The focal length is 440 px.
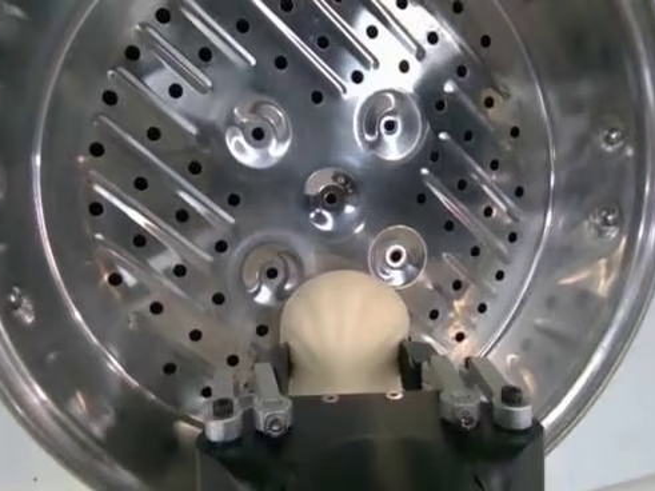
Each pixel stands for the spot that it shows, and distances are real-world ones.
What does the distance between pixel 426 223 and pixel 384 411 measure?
132 millimetres

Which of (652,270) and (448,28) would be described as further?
(448,28)

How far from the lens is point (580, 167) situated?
0.247 meters

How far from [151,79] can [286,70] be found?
0.065 m

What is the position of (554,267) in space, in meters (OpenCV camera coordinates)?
(0.134, 0.013, 0.260)

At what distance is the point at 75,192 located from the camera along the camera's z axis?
205 millimetres

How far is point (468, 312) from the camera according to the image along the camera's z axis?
0.272 meters

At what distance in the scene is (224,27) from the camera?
0.697ft

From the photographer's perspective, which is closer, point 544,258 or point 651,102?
point 651,102

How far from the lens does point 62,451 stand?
15.6 centimetres

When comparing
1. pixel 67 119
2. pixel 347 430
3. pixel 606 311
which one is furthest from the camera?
pixel 606 311

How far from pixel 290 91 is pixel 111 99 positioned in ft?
0.279

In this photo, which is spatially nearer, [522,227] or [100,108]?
[100,108]

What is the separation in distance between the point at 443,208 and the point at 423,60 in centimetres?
8.3

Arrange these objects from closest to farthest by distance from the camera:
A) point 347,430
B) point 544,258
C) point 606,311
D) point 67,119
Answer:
1. point 347,430
2. point 67,119
3. point 606,311
4. point 544,258

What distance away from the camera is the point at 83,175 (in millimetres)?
205

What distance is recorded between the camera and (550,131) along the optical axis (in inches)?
10.12

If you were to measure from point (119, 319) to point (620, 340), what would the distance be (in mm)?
247

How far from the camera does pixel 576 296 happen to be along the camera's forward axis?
0.783ft

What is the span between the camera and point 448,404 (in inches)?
5.79

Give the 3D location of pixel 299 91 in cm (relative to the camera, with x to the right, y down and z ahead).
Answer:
(-1.4, -7.9, 22.7)

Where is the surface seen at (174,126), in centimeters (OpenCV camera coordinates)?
(-7.5, -5.8, 21.3)

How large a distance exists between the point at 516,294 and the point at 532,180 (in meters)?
0.070
